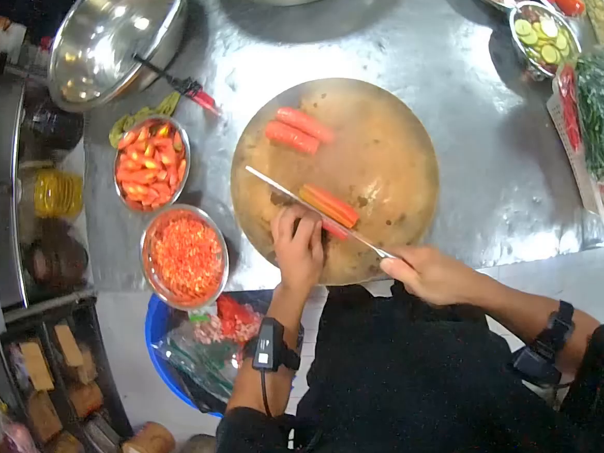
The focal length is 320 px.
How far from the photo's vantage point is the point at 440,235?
0.52 metres

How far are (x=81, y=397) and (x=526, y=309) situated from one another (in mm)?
1819

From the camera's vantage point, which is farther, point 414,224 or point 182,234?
point 182,234

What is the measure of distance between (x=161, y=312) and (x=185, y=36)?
750 mm

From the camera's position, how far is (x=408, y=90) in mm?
506

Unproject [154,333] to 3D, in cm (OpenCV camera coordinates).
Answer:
(-45.5, 32.3, 85.7)

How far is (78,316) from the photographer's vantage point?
1.17 meters

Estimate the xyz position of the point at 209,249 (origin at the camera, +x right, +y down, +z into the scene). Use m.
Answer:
(-0.173, 0.043, 0.571)

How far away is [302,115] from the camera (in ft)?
1.63

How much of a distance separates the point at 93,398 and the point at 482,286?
1800 millimetres

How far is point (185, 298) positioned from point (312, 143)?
36.4 cm

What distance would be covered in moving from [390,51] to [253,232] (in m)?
0.41

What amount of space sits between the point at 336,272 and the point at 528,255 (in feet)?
1.22

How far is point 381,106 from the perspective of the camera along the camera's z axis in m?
0.48

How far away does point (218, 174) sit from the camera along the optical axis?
0.57 metres

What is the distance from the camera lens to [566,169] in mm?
459

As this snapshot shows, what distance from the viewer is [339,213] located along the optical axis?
490 mm

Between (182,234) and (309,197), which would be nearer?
(309,197)

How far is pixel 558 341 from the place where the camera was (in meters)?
0.25

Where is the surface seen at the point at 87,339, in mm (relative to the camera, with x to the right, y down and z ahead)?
(-1079, 554, 1239)
